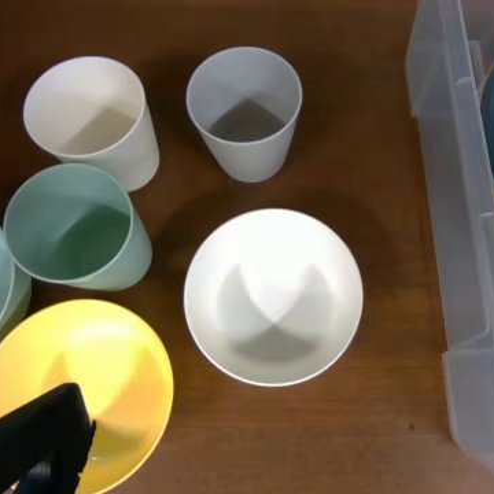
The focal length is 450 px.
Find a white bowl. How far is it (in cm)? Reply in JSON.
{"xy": [272, 295], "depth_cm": 34.4}
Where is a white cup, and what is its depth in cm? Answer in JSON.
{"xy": [85, 117], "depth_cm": 33.7}
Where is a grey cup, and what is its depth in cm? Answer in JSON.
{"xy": [243, 110], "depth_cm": 36.5}
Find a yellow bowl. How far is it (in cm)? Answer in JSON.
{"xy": [102, 350], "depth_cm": 32.4}
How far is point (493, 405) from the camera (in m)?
0.23
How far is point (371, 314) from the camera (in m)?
0.34
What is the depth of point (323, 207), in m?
0.37
